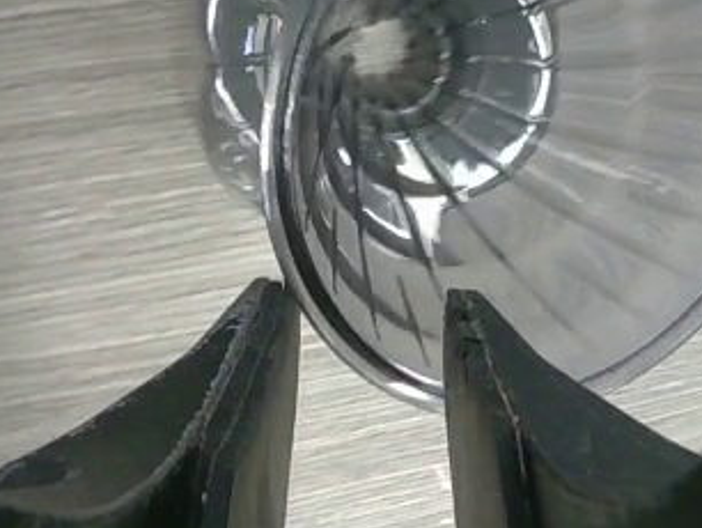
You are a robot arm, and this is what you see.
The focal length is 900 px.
the surface at (33,104) distance to camera	206 mm
camera range to the surface at (448,223)	178 mm
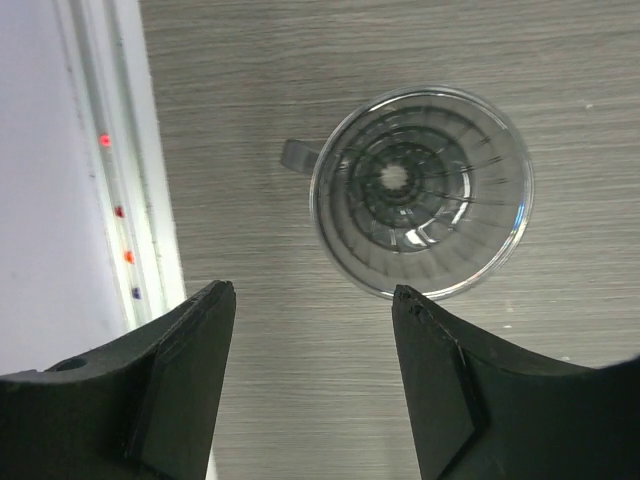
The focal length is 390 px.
the surface at (115,441) distance to camera	63 mm
camera range to the surface at (130,376)	67 mm
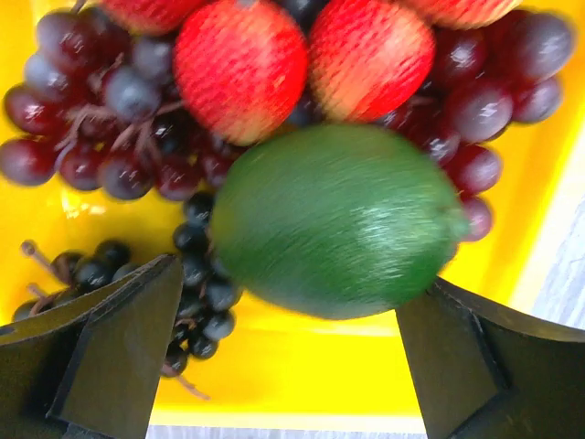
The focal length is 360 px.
the surface at (189,389) distance to camera	189 mm
camera range to the surface at (453,119)	124 mm
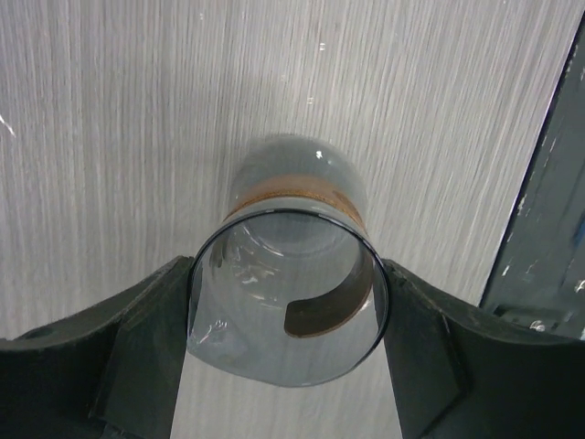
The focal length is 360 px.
the surface at (167,352) distance to camera	111 mm
camera range to the surface at (461,286)	301 mm
